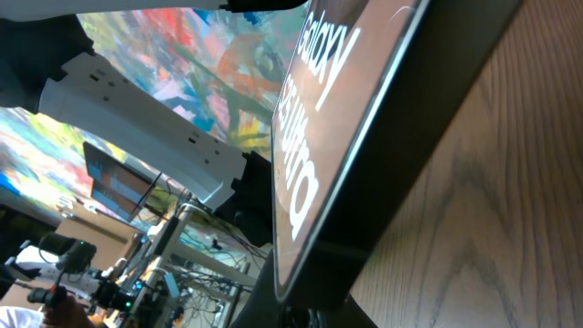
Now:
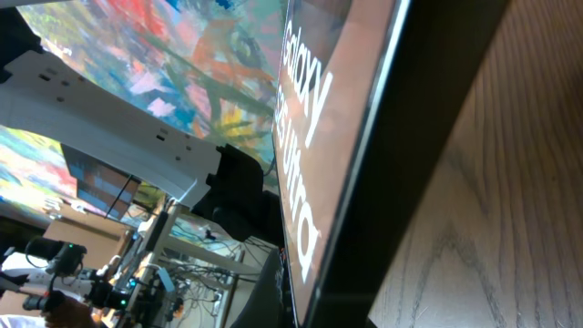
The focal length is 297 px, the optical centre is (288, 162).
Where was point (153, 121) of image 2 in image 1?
[186, 125]
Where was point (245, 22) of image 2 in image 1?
[270, 38]
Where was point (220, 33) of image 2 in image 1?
[246, 47]
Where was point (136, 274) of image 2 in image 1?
[142, 277]
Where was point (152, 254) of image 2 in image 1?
[160, 258]
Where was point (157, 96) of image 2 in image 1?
[178, 103]
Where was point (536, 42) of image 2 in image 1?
[561, 71]
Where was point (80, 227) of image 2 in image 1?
[90, 227]
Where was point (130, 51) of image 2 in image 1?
[158, 59]
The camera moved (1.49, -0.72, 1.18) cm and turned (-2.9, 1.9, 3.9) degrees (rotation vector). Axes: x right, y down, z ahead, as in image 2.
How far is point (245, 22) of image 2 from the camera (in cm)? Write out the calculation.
In image 1: (270, 38)
Lens distortion: small
Without the rotation = (270, 38) rotated by (2.9, -1.9, -3.9) degrees = (250, 21)
Parallax in x = 250 - 245 = 5 px, too small to triangulate
Depth by eye: about 82.9 cm
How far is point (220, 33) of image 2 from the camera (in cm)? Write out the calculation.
In image 1: (246, 47)
Lens distortion: small
Without the rotation = (246, 47) rotated by (2.9, -1.9, -3.9) degrees = (226, 32)
Parallax in x = 226 - 220 = 6 px, too small to triangulate
Depth by eye: about 88.1 cm
